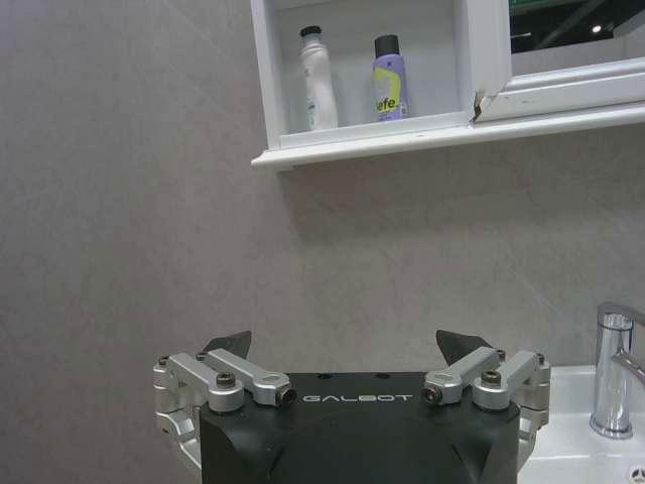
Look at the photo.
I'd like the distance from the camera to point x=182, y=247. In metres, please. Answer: 0.706 m.
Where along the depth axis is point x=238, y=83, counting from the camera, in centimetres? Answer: 65.0 cm.
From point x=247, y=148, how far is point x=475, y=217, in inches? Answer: 15.2 in.
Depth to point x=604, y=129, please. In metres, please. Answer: 0.579 m.
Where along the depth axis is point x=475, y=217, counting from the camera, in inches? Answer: 24.6 in.
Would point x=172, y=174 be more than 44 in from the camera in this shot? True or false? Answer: False.
